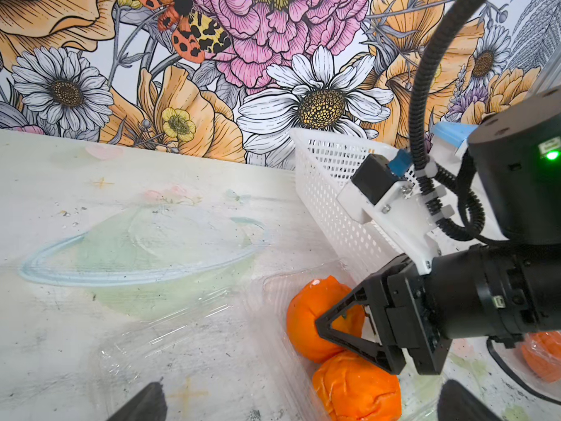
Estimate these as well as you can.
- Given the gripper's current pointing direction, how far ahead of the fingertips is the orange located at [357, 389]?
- 7.8 centimetres.
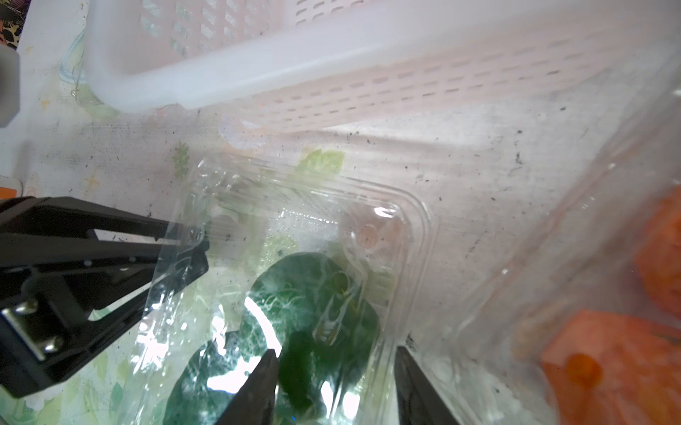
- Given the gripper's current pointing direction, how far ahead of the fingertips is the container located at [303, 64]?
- 2.7 centimetres.
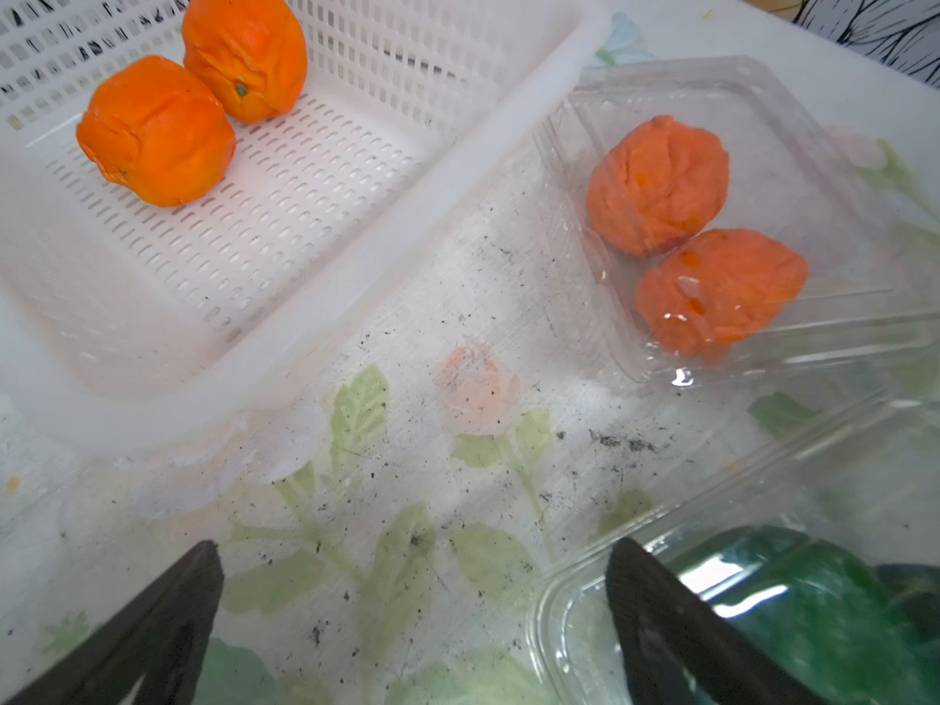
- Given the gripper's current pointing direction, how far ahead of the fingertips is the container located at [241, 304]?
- 14.3 centimetres.
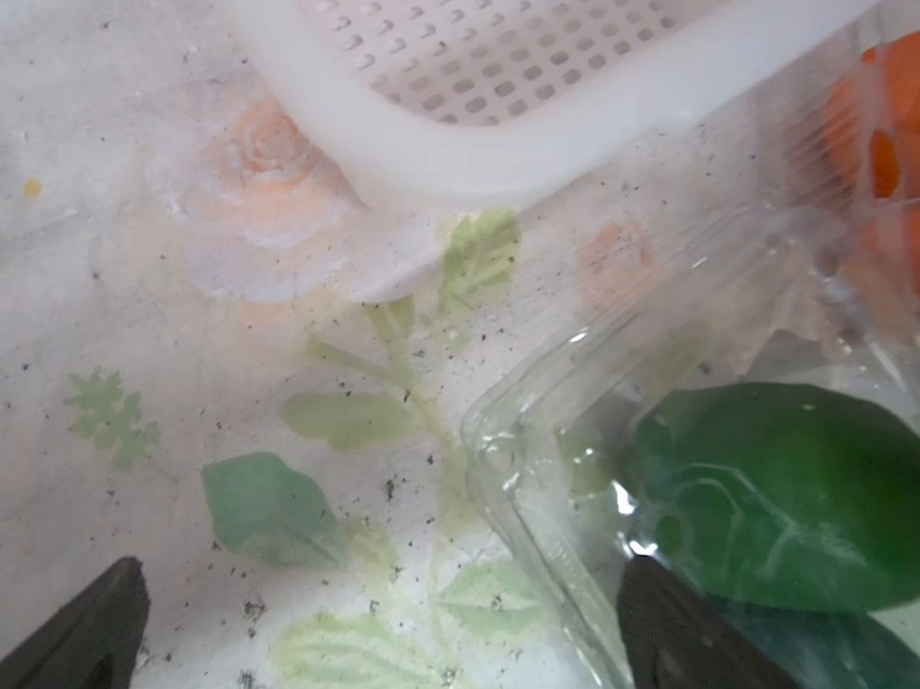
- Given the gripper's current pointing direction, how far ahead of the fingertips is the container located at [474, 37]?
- 17.2 centimetres.
